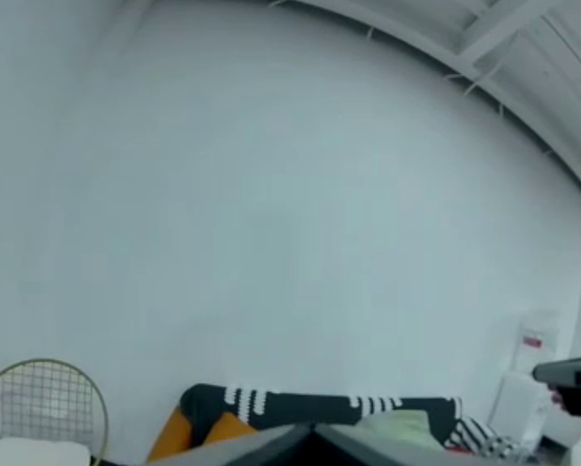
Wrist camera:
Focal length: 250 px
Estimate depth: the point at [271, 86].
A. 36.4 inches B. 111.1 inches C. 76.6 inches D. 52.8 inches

D

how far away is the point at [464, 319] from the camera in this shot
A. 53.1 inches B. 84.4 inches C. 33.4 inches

A

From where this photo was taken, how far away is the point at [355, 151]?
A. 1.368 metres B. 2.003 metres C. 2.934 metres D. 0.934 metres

A

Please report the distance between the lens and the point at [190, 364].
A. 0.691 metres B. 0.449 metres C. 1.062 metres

C

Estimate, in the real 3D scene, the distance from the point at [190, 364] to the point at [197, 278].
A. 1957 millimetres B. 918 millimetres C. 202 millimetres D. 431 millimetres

D

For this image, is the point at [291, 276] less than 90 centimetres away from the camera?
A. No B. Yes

A

